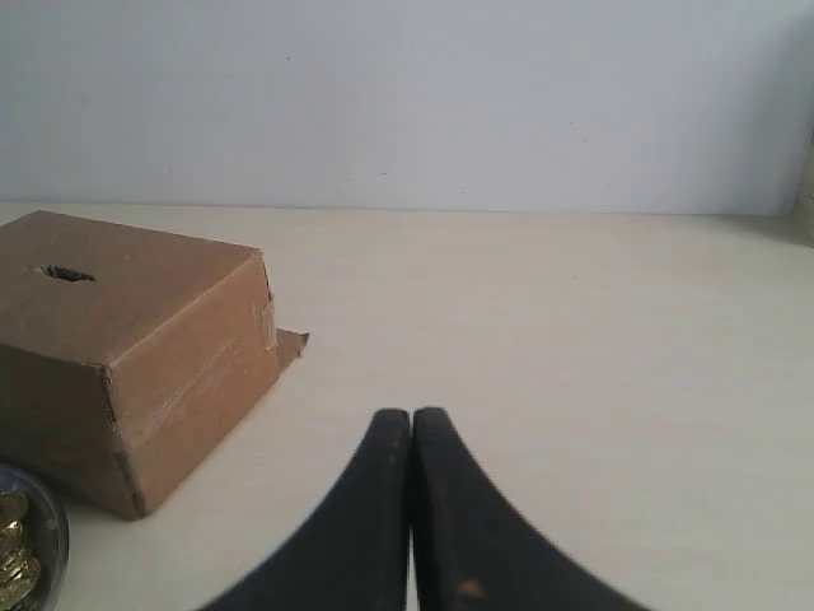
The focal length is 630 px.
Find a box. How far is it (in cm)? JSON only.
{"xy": [141, 343], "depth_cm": 30.7}
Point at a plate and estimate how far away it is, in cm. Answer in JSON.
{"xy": [52, 533], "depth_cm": 32.0}
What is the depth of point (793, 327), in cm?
47.6
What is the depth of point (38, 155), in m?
0.70
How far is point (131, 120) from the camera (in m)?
0.67
